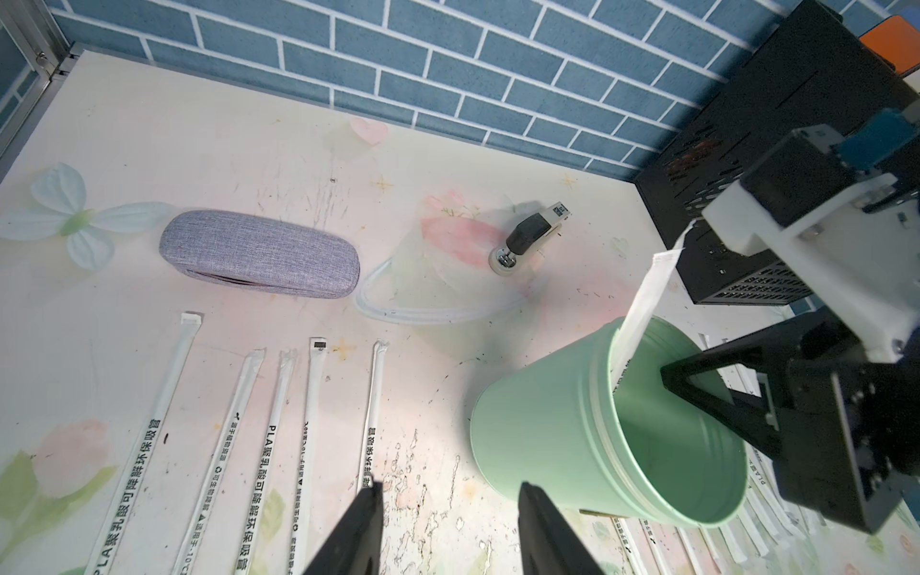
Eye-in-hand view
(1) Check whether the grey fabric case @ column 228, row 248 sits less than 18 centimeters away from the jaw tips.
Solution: No
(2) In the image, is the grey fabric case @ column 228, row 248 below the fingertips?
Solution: No
